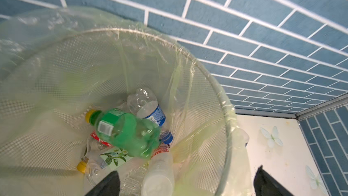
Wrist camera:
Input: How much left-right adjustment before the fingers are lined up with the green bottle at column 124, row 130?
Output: 0.111 metres left.
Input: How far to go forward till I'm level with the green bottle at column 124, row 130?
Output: Roughly 0.140 metres.
